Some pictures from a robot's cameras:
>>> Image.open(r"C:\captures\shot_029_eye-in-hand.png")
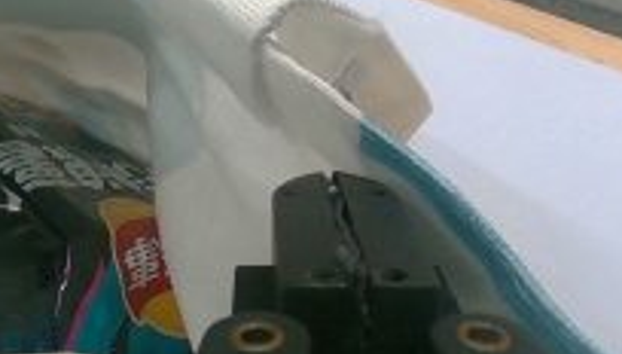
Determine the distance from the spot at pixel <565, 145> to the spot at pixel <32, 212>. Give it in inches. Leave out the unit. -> 10.4
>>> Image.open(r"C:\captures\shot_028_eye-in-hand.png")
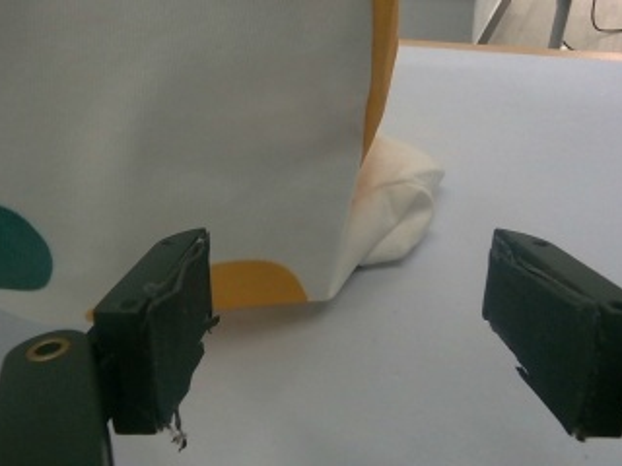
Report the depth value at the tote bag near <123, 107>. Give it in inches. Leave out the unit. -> 5.1
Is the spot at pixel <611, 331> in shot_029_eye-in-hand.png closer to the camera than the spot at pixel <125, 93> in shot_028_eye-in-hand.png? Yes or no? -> no
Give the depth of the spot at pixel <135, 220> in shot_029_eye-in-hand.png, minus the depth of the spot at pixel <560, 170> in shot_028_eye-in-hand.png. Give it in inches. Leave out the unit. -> -2.6
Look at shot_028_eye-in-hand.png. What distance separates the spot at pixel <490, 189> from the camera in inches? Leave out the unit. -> 10.5
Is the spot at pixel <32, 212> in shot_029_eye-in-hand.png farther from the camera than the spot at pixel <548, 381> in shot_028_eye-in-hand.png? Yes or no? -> yes
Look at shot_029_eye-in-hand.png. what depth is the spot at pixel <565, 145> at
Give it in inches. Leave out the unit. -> 13.7
